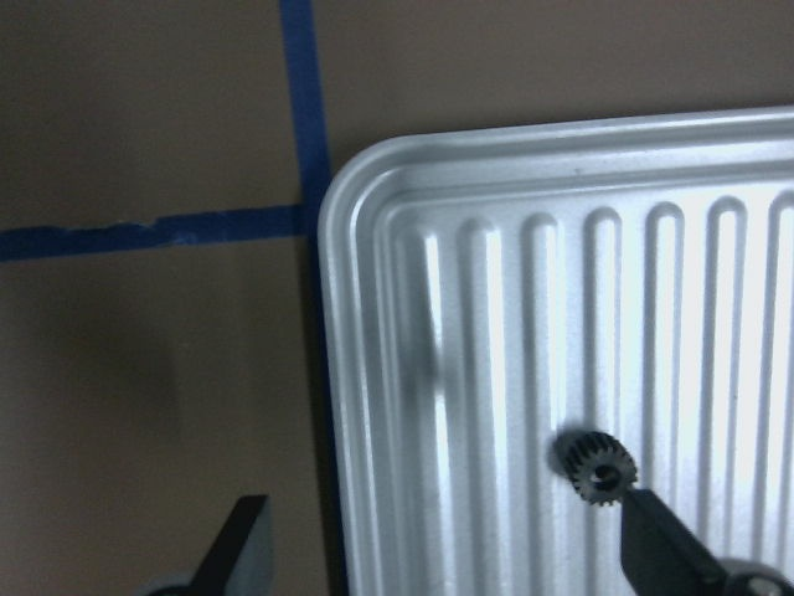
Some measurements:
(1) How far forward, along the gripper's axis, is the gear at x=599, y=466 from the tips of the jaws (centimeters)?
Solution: Approx. 2.9cm
